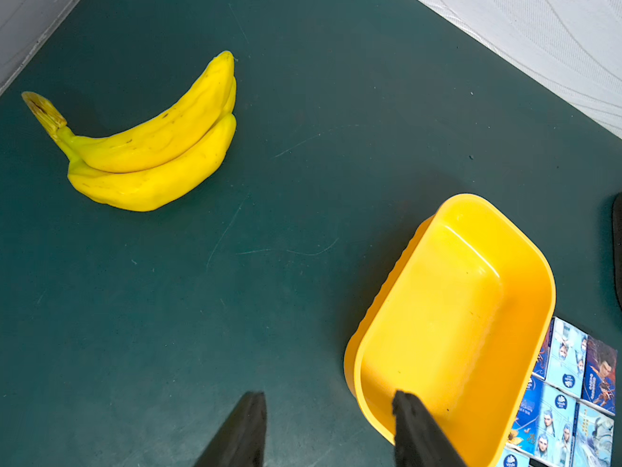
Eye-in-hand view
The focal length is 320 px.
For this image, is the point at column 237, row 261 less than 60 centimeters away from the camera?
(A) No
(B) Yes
(B) Yes

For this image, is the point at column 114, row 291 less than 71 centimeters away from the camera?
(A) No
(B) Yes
(B) Yes

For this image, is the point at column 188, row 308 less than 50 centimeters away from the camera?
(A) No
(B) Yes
(B) Yes

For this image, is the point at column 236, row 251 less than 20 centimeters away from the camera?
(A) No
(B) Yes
(A) No

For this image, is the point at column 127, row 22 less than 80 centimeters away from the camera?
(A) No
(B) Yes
(B) Yes

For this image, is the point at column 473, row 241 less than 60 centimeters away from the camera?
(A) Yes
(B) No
(A) Yes

